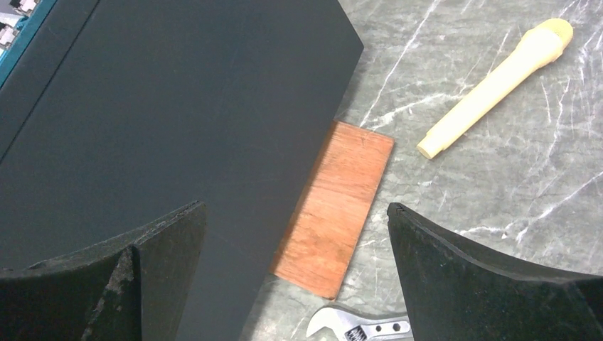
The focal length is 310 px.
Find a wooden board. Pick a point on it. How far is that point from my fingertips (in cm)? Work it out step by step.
Where the fingertips would meet: pixel (295, 207), depth ≈ 14.9 cm
Wooden board: pixel (313, 257), depth ≈ 39.0 cm
Ahead = object depth - fingertip depth = 39.0 - 14.9 = 24.1 cm
Right of the fingertips ≈ 1.3 cm
Down from the fingertips ≈ 9.3 cm
Straight-line distance = sqrt(ahead^2 + right^2 + down^2) = sqrt(24.1^2 + 1.3^2 + 9.3^2) = 25.9 cm
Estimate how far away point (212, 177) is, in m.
0.283
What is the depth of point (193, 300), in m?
0.298
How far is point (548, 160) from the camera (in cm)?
37.9
